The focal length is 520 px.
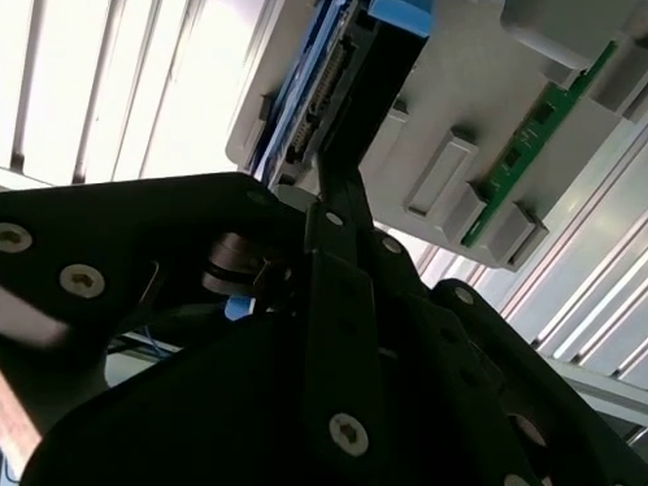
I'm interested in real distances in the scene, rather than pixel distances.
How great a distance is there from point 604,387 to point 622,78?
272mm

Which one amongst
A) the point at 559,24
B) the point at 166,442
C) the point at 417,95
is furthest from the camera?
the point at 417,95

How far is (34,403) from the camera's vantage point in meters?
0.068

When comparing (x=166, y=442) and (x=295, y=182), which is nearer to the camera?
(x=166, y=442)

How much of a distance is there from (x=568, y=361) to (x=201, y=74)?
0.354 metres

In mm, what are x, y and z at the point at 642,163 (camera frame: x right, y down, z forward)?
(200, -51, 331)

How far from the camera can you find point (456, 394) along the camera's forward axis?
0.081 m

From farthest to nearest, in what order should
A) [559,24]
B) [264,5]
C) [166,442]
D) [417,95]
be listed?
[417,95] > [264,5] > [559,24] > [166,442]

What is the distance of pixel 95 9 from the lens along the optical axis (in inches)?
10.62

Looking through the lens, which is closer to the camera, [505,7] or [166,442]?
[166,442]

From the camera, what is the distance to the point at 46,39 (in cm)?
27.7

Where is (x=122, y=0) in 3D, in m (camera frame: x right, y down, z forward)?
(-0.110, -0.132, 0.268)

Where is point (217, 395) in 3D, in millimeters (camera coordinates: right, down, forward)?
(-15, 21, 72)

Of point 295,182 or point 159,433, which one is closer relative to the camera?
point 159,433

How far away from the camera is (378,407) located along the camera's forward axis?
0.073 metres

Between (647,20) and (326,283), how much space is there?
0.924ft

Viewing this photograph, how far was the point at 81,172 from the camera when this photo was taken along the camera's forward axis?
0.323 m

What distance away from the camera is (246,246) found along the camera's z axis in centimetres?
10.8

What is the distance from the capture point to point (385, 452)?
0.068 meters

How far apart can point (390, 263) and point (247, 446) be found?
0.064m

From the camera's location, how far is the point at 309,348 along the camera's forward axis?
77 millimetres

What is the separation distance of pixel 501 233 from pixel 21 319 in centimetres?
31.2
